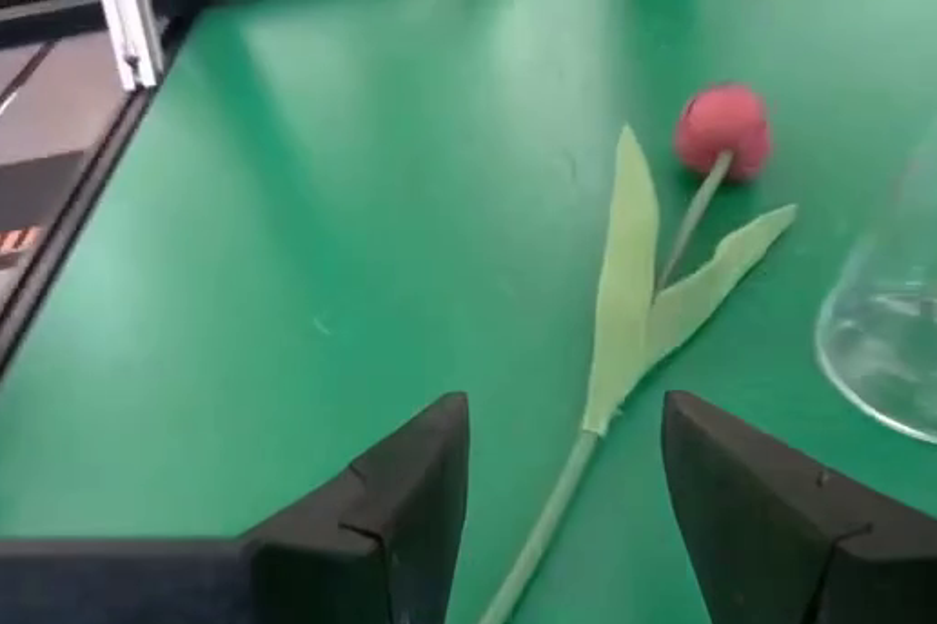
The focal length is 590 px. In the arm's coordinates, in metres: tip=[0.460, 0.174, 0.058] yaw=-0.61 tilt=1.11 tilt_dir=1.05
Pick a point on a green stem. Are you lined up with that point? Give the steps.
Green stem: at (542, 536)
Where the gripper would land, going straight down: (587, 553)
Error right in the picture ≈ -0.012 m
Error up in the picture ≈ 0.003 m
Picture right, in the arm's axes = (cos(yaw), sin(yaw)) = (cos(-0.61), sin(-0.61)) = (0.820, -0.573)
Picture up, in the arm's axes = (-sin(yaw), cos(yaw)) = (0.573, 0.820)
Move = error right × picture right + error up × picture up = -0.012 × (0.820, -0.573) + 0.003 × (0.573, 0.820) = (-0.008, 0.009) m
New position = tip + move = (0.460, 0.174) + (-0.008, 0.009) = (0.452, 0.183) m
Distance to move = √((-0.008)² + 0.009²) = 0.012 m
Lined up (within 0.02 m)? 0.012 < 0.02, so yes
